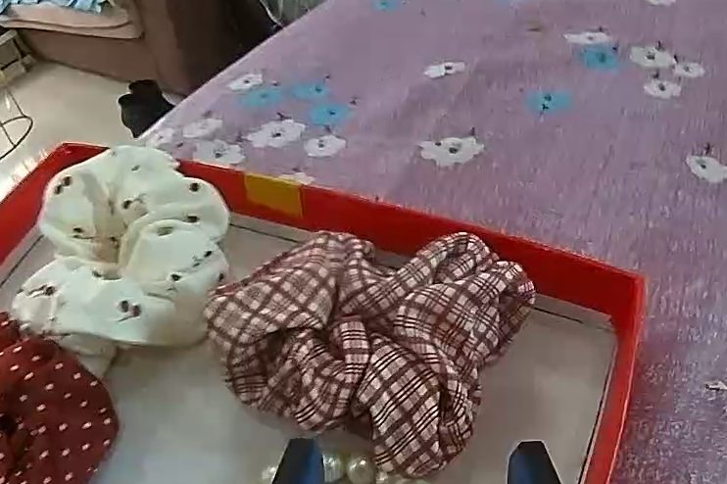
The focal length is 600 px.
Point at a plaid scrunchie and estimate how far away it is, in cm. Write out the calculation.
Pixel: (375, 335)
Edges: (257, 269), (481, 379)
Apparent size = sqrt((481 - 257)**2 + (379 - 269)**2) = 250 px
Physical size ~ 7.6 cm
Depth = focal length * physical size / apparent size = 600 * 7.6 / 250 = 18.2 cm
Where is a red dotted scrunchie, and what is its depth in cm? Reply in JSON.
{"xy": [8, 428], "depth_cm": 15.6}
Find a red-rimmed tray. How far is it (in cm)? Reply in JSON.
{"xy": [625, 350], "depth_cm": 16.9}
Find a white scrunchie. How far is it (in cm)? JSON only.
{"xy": [125, 252], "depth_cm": 19.3}
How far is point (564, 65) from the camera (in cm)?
30.8
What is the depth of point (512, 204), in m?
0.243
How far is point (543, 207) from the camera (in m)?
0.240
